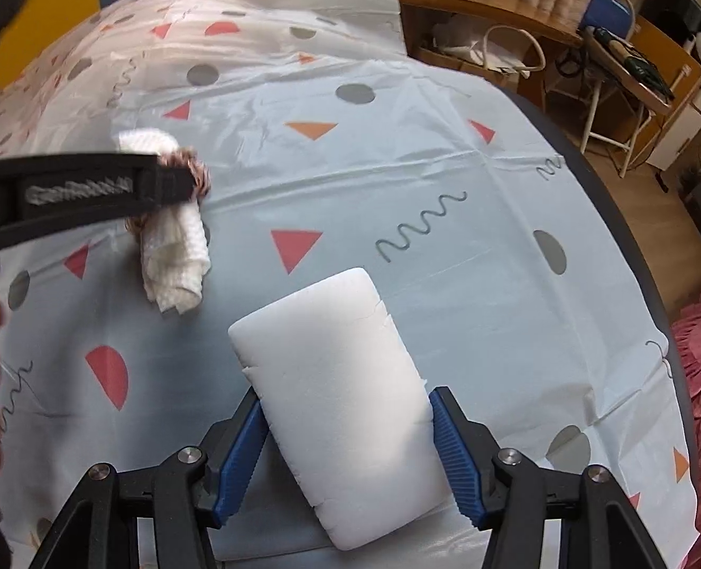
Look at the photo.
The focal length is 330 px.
depth from camera for the point at column 461, row 112
Report lengths in inches.
8.9
Checking: how far is the point at column 195, row 189 from my camera right now in inches?
6.0
What depth would a depth sensor at the camera report for the point at column 303, row 84 in inches?
9.2
Which has the larger distance to the camera, the point at column 538, row 60 or the point at column 292, row 270?
point at column 538, row 60
